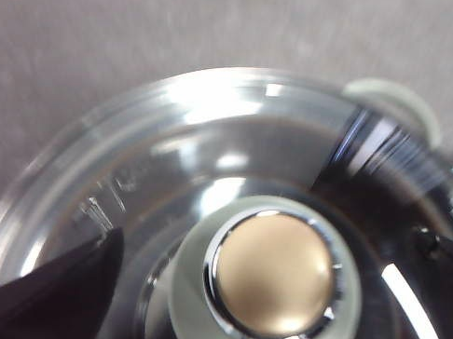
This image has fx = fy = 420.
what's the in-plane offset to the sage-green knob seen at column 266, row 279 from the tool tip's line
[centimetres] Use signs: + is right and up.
(+0.0, -1.6)
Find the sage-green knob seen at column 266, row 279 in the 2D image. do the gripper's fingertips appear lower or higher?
higher
